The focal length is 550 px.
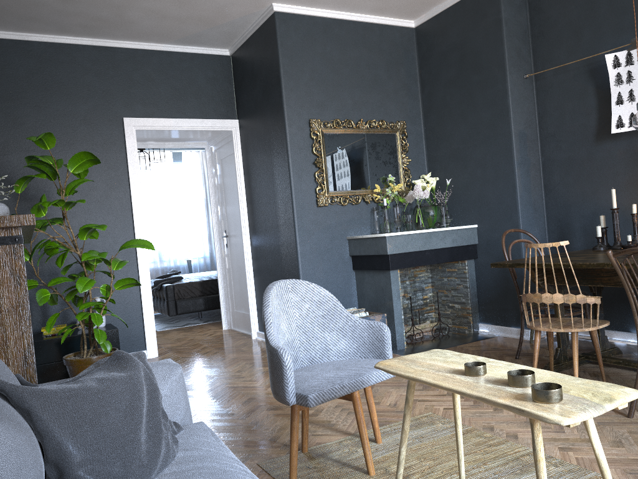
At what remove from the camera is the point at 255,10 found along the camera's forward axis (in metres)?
4.80

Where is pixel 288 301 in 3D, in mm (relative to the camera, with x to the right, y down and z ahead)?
(-142, 245, 2548)

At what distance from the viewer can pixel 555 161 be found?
4.51 meters

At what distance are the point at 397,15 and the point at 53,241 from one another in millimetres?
3624

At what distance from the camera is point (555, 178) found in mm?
4519

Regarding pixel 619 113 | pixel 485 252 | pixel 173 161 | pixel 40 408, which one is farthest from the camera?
pixel 173 161

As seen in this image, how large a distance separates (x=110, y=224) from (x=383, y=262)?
8.37ft

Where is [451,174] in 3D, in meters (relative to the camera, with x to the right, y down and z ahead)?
(1.24, -0.69, 5.16)

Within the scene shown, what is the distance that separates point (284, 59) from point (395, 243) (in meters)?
1.85

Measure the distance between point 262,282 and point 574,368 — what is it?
3.24 metres

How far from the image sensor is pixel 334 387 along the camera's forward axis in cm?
219

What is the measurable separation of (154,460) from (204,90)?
188 inches

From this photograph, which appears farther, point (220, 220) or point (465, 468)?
point (220, 220)

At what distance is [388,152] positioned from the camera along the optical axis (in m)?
5.22

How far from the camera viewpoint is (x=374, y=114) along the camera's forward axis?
5177mm

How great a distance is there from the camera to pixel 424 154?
17.9ft

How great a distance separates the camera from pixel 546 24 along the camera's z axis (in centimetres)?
446

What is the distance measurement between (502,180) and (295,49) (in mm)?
2098

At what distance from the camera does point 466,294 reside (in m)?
4.98

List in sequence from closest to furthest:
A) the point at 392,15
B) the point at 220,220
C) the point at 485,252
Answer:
the point at 485,252, the point at 392,15, the point at 220,220

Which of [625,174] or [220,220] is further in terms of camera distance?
[220,220]

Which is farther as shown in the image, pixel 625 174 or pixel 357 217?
pixel 357 217

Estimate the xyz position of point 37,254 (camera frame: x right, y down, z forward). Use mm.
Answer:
(-2468, 56, 4836)
